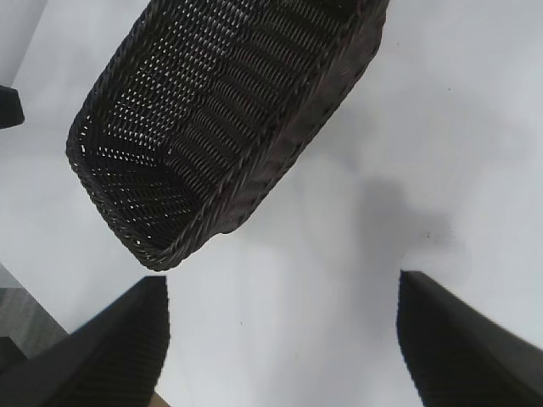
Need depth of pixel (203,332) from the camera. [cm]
Its depth is about 39.6 cm.
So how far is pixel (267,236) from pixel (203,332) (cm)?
Close to 10.6 cm.
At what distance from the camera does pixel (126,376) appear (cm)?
9.3 cm, roughly.
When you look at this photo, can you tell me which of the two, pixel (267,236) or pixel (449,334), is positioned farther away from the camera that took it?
I think pixel (267,236).
